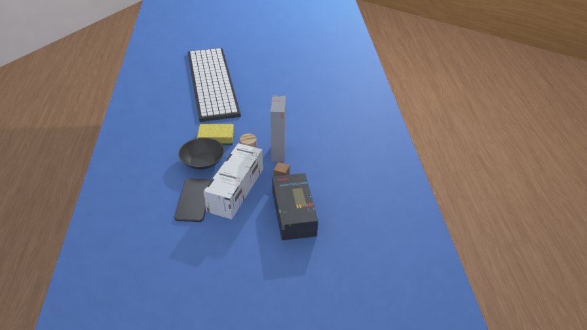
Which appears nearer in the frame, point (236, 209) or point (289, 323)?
point (289, 323)

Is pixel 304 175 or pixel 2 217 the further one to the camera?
pixel 2 217

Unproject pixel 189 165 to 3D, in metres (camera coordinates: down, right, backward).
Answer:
(0.003, -0.282, -1.413)

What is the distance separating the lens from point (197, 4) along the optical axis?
226.6 cm

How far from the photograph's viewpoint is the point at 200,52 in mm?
1922

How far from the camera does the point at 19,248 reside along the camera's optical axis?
225.2 cm

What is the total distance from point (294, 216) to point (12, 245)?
5.280 feet

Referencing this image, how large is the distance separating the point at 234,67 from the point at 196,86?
193 mm

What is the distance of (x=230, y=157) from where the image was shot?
137.8 centimetres

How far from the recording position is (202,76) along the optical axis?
178.7 centimetres

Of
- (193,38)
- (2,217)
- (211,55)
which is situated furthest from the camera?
(2,217)

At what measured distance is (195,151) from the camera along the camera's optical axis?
58.94 inches

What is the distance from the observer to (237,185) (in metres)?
1.297

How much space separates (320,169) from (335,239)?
258 mm

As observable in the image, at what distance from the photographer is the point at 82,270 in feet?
3.892

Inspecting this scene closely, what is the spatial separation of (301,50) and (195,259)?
103.1cm

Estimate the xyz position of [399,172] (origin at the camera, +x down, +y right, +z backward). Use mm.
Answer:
(21, 296, -1454)

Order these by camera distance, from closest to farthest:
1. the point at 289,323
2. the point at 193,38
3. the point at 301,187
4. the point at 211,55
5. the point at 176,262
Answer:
the point at 289,323
the point at 176,262
the point at 301,187
the point at 211,55
the point at 193,38

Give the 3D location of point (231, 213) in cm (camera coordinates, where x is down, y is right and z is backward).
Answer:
(12.2, -15.4, -129.9)

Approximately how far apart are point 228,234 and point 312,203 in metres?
0.217

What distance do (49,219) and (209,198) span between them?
1431mm

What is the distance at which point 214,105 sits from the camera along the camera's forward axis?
1.660 metres
